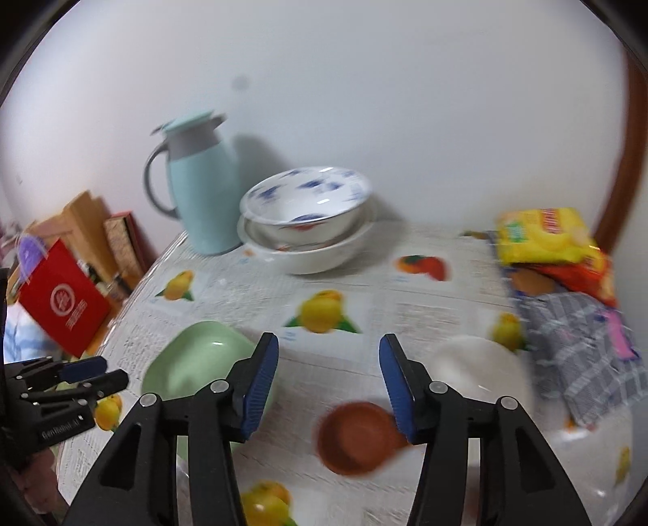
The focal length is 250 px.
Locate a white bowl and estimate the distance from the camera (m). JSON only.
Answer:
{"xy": [478, 372], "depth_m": 0.202}

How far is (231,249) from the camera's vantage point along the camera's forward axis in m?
0.412

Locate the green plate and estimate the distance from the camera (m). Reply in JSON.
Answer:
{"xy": [195, 360], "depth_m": 0.247}

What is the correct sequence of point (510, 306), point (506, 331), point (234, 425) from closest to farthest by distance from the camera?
point (234, 425)
point (506, 331)
point (510, 306)

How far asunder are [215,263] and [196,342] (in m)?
0.169

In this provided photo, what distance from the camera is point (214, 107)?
1.130 feet

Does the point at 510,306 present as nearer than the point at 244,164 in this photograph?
Yes

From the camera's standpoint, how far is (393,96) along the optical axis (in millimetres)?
301

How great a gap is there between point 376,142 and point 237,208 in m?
0.254

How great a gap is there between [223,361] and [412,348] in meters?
0.213

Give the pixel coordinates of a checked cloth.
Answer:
(583, 344)

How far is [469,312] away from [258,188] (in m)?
0.356

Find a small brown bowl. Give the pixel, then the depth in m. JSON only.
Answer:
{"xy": [357, 437], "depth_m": 0.191}

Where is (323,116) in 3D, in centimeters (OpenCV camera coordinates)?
(-0.9, -25.9, 34.5)

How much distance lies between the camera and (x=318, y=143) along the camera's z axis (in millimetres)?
379

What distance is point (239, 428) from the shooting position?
60 mm

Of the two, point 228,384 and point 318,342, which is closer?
point 228,384

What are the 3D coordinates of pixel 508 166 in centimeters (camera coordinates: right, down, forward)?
(31.9, -19.5, 32.6)

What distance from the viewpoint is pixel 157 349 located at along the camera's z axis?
27.2 cm

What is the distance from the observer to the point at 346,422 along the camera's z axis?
0.196 metres

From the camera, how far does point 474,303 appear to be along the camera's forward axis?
29.7cm
